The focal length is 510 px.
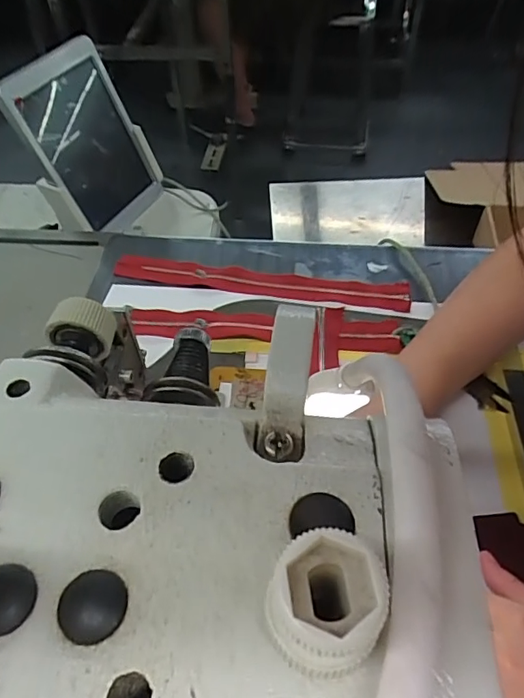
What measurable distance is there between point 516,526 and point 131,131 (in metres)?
0.657

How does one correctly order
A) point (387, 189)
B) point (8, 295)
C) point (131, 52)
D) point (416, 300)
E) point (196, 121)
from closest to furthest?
point (416, 300) < point (8, 295) < point (387, 189) < point (131, 52) < point (196, 121)

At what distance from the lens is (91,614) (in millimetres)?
92

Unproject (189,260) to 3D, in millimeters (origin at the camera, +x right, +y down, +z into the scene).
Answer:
(-79, -96, 549)

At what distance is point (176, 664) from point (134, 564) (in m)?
0.019

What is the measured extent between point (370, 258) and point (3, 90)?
1.441ft

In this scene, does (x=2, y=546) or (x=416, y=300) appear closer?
(x=2, y=546)

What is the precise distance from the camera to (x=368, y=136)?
1.928m

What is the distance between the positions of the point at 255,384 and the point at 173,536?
1.072ft

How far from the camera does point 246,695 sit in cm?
8.4

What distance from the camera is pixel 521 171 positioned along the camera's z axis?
3.636ft

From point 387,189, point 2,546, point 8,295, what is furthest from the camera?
point 387,189

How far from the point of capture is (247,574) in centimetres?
9.5

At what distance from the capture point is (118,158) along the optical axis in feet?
2.486

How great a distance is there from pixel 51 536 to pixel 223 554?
3.4cm

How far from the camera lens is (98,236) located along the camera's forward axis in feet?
1.880

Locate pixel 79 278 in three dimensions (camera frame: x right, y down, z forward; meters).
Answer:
(-0.196, -0.076, 0.545)

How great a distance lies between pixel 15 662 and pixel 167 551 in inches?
1.19

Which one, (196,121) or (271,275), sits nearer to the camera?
(271,275)

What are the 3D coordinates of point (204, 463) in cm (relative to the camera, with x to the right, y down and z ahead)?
(-1.2, 2.5, 10.9)

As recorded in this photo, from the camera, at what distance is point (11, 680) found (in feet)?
0.281

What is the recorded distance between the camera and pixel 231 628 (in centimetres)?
9.0

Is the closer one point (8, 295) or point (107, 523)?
point (107, 523)
